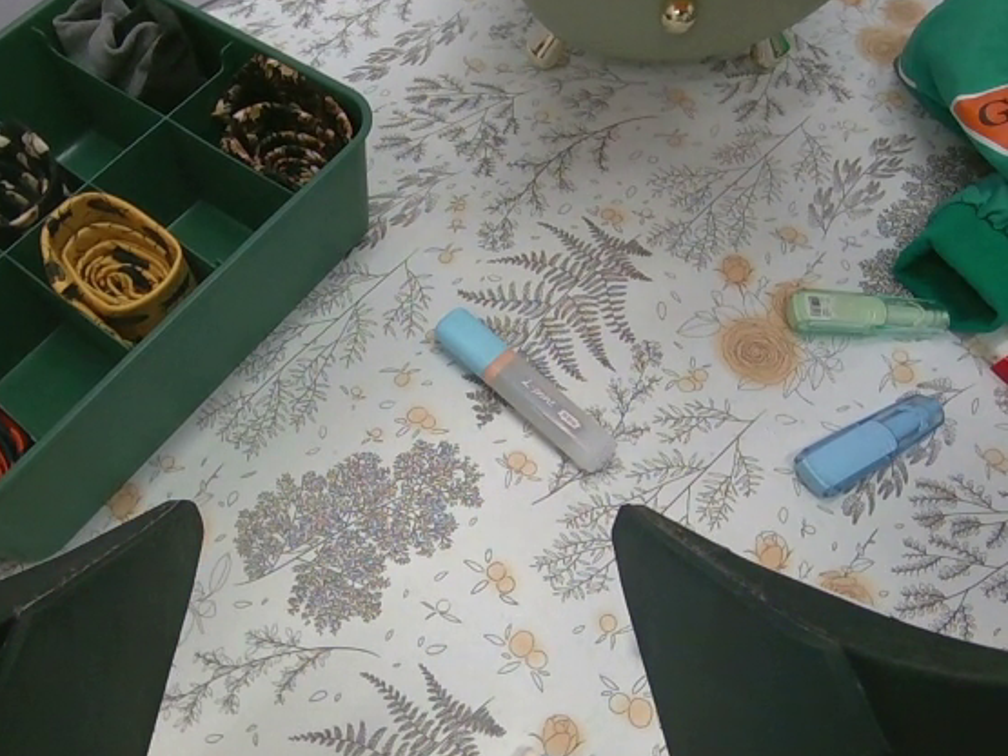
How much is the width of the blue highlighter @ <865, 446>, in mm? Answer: 24 mm.
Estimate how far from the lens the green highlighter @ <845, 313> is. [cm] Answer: 39.1 cm.
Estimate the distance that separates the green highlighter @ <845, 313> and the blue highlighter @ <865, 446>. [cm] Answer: 8.0 cm.
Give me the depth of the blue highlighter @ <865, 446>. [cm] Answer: 35.9 cm.
